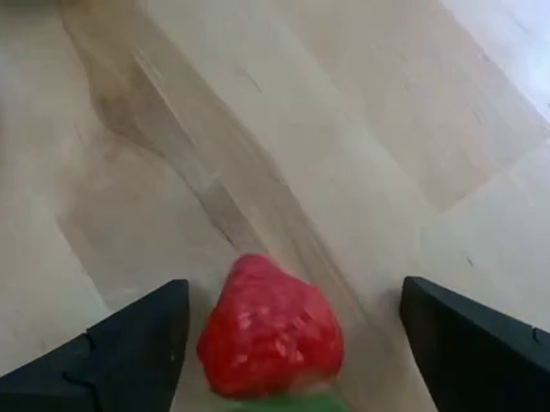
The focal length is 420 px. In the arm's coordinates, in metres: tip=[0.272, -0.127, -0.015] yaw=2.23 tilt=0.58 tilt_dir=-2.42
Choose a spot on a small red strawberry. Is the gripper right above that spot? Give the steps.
Small red strawberry: at (271, 327)
Spot straight below the gripper: (305, 300)
Error right in the picture: about -0.008 m
Error up in the picture: about -0.007 m
Picture right, in the arm's axes = (cos(yaw), sin(yaw)) = (cos(2.23), sin(2.23)) = (-0.612, 0.790)
Picture up, in the arm's axes = (-sin(yaw), cos(yaw)) = (-0.790, -0.612)
Move = error right * picture right + error up * picture up = -0.008 * (-0.612, 0.790) + (-0.007) * (-0.790, -0.612) = (0.010, -0.002) m
Target = tip + move = (0.272, -0.127) + (0.010, -0.002) = (0.282, -0.129) m
Length of the move = sqrt(0.010^2 + (-0.002)^2) = 0.010 m
Lined up (within 0.02 m)? 0.010 < 0.02, so yes
